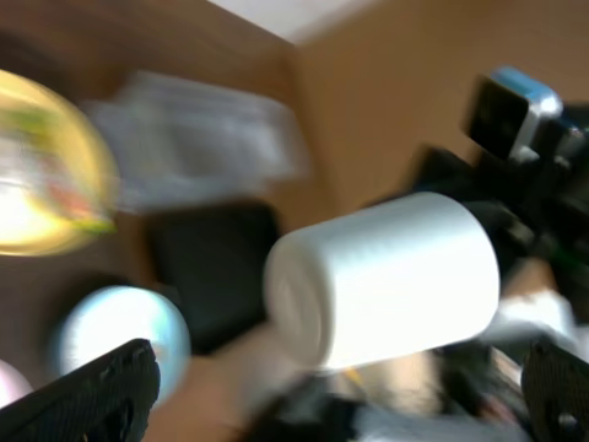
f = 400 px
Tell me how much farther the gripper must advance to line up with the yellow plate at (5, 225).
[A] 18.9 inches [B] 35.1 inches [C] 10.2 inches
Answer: C
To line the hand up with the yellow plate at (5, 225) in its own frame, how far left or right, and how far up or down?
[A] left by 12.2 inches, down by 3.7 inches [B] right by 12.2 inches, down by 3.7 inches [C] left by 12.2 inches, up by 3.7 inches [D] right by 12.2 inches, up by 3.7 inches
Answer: A
